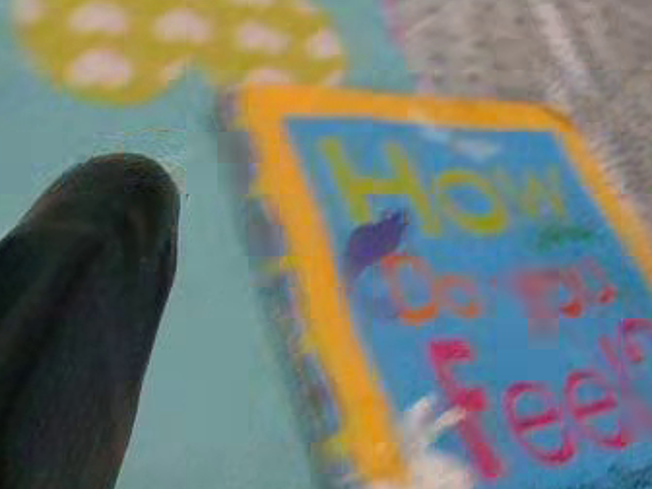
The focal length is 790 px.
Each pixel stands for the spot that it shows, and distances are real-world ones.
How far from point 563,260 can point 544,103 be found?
10.3cm

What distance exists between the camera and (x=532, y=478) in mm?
227

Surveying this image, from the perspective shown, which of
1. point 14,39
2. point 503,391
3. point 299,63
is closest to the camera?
point 503,391

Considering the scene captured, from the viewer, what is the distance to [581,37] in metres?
0.409

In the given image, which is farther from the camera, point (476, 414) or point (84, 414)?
point (476, 414)

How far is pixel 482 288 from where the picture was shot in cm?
26.8

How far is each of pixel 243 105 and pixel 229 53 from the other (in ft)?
0.125

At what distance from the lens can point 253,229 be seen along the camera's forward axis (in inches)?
10.02

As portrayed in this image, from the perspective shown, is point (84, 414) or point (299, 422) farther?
point (299, 422)

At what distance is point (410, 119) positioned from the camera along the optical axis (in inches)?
12.28

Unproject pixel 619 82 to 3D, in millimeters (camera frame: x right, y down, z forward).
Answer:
(152, -83, 393)

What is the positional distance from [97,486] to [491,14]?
35.9 cm

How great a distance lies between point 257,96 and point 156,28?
0.173ft

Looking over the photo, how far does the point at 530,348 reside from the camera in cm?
25.8

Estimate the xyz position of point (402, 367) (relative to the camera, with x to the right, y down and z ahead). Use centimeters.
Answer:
(2.3, 3.6, 23.5)

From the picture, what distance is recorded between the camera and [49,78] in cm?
27.3

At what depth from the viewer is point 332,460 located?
21.1 cm

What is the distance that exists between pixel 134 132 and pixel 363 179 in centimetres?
8.0

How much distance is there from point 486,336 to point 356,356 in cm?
4.9

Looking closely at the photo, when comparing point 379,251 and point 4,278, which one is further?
point 379,251

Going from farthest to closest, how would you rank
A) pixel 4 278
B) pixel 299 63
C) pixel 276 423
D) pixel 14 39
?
pixel 299 63, pixel 14 39, pixel 276 423, pixel 4 278

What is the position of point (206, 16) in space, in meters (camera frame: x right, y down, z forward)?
(-0.048, -0.092, 0.317)

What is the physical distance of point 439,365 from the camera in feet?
0.788
